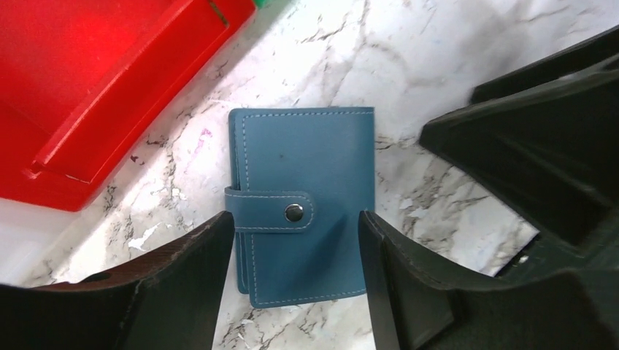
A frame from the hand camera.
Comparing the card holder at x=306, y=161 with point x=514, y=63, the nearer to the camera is the card holder at x=306, y=161.
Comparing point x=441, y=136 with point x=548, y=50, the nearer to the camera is point x=441, y=136.
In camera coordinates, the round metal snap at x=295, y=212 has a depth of 159 millimetres.
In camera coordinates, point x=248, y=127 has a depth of 153 millimetres.
